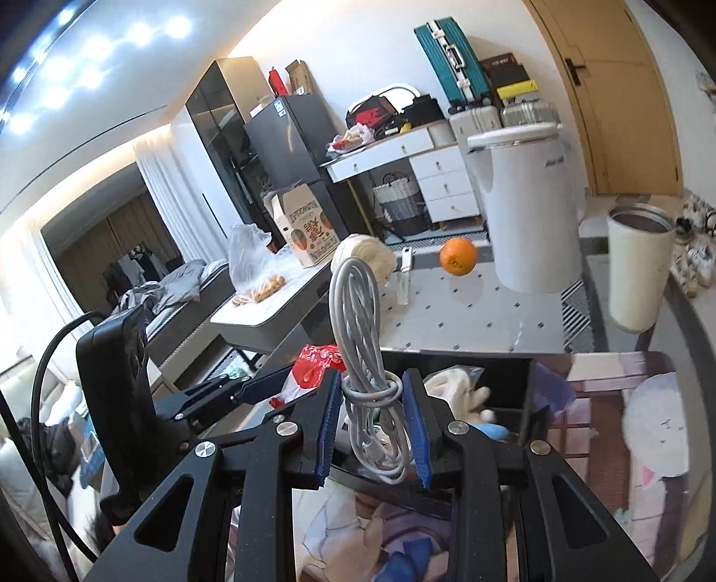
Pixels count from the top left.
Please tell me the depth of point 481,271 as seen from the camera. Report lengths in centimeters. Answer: 44.0 cm.
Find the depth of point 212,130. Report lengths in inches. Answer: 81.2 in.
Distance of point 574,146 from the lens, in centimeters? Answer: 27.7 cm.
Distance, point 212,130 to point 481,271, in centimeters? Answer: 306.6 cm.
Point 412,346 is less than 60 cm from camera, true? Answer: Yep.
